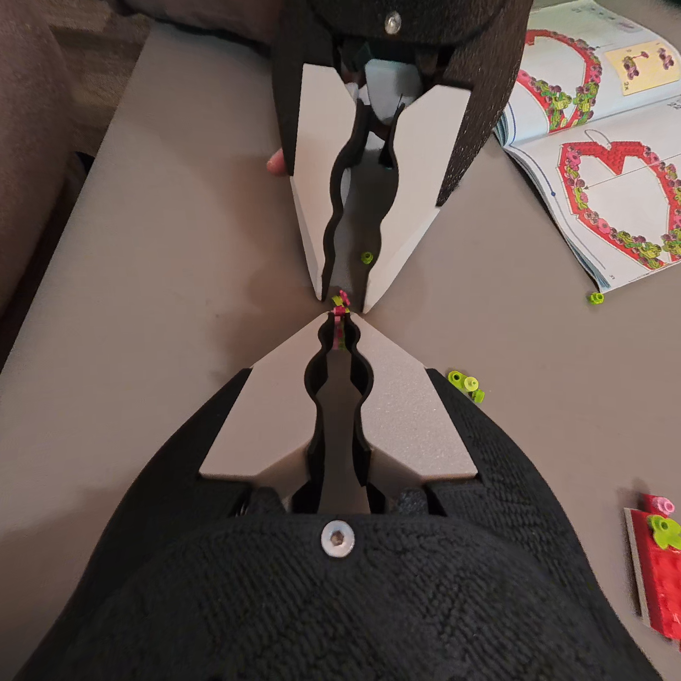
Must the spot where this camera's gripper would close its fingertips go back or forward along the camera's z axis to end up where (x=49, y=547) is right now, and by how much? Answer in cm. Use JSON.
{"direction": "back", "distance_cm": 2.2}

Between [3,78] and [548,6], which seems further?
[548,6]

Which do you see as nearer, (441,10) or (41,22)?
(441,10)

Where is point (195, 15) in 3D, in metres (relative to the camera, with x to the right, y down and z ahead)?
(-0.106, -0.238, 0.209)

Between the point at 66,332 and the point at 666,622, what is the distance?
324 millimetres

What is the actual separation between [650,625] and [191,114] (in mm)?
391

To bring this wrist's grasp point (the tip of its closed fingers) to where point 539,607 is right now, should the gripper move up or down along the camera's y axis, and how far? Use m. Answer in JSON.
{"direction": "down", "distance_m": 0.053}

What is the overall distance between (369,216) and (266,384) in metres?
0.145

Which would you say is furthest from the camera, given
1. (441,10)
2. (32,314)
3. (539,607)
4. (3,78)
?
(32,314)

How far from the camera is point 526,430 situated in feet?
0.518

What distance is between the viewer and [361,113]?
12.1 cm

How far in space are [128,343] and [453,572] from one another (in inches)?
7.11

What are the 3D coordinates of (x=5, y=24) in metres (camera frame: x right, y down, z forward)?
(-0.152, -0.143, 0.130)

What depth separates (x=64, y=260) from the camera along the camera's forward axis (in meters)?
0.170

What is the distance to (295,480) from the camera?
71mm

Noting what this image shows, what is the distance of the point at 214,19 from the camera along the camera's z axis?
0.689 ft

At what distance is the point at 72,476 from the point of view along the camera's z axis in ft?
0.459

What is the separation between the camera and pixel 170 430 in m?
0.148

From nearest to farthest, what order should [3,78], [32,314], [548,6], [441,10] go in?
[441,10] → [3,78] → [32,314] → [548,6]

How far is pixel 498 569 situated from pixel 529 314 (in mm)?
168

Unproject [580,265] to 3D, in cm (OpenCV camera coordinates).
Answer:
(15.8, -4.9, 18.8)

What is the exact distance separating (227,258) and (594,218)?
0.246 m

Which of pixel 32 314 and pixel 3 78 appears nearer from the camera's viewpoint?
pixel 3 78

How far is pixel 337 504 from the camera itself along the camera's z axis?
0.470 ft

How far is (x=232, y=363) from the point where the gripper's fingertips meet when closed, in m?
0.065

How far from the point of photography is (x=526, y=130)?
207 mm

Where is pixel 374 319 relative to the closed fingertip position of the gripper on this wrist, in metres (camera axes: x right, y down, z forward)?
(0.021, 0.001, 0.018)
